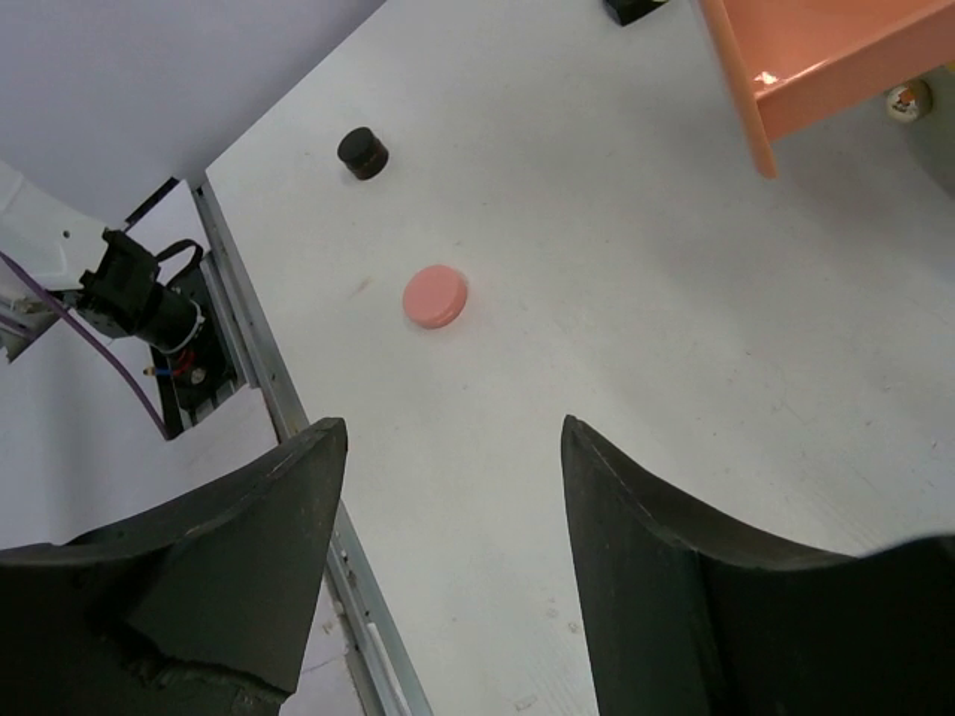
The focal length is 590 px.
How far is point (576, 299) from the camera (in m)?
0.447
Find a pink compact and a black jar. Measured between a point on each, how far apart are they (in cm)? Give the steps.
Pink compact: at (436, 296), depth ≈ 49.3 cm
Black jar: at (363, 151), depth ≈ 60.5 cm
Gap in the image plane ≈ 18.5 cm
Depth gap = 60.5 - 49.3 = 11.2 cm
Total distance = √(gap in the image plane² + depth gap²) = √(18.5² + 11.2²) = 21.6 cm
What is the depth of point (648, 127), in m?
0.486
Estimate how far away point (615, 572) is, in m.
0.095
